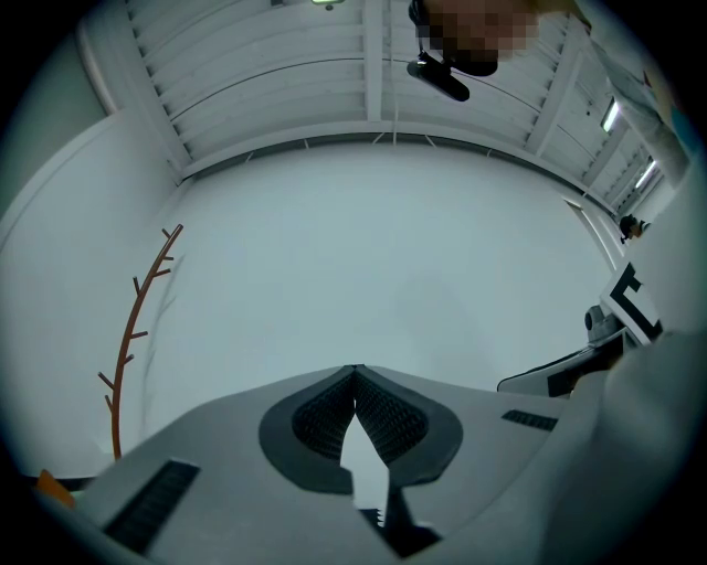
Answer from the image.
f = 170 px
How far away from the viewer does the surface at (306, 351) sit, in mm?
468 mm
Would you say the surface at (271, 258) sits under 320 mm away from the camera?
no
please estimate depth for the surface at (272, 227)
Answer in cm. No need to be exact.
72 cm
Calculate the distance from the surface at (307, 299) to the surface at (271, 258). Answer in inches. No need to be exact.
10 in
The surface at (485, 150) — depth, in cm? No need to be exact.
122 cm
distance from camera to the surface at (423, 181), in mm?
872 mm
